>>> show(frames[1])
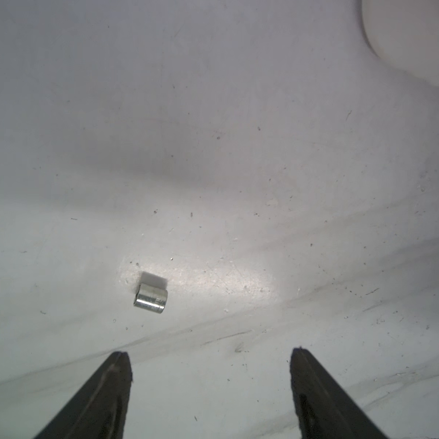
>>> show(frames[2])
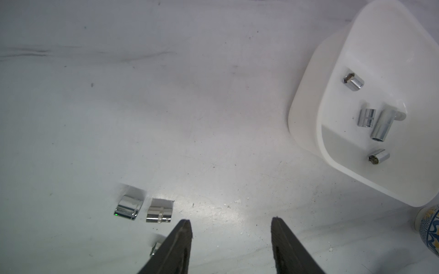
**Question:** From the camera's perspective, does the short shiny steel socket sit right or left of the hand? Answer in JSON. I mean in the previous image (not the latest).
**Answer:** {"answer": "left"}

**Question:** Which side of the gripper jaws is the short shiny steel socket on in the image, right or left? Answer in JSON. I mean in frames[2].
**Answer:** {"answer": "right"}

